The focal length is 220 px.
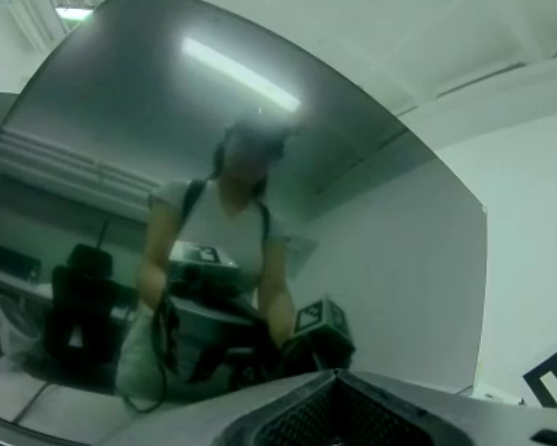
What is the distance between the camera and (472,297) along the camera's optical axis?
256 millimetres

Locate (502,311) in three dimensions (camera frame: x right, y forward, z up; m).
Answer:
(1.345, 0.839, -0.500)

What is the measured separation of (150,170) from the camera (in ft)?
0.447

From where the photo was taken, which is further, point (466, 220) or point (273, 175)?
point (466, 220)

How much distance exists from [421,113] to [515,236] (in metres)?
2.265

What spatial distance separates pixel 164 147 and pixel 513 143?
2120mm

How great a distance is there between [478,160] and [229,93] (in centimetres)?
208.7

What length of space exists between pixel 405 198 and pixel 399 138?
74 millimetres

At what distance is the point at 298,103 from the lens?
0.618 ft

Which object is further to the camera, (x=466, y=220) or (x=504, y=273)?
(x=504, y=273)

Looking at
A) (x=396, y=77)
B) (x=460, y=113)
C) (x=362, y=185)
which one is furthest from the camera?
(x=396, y=77)

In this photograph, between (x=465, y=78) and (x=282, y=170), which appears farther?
(x=465, y=78)

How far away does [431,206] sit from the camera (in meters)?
0.245

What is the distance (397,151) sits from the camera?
232 millimetres

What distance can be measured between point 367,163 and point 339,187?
46 mm

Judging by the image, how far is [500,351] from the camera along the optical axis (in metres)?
0.742

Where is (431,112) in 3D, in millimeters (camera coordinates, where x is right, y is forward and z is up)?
(1865, 2338, 1529)

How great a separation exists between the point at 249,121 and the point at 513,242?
5.525 ft

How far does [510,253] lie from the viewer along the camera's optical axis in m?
0.918

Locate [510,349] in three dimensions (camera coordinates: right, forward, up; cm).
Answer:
(131.1, 68.7, -69.3)

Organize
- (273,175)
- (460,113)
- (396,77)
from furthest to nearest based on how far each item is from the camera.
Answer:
(396,77)
(460,113)
(273,175)

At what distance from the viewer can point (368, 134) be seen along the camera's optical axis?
0.708 feet

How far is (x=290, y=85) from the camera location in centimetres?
18.9
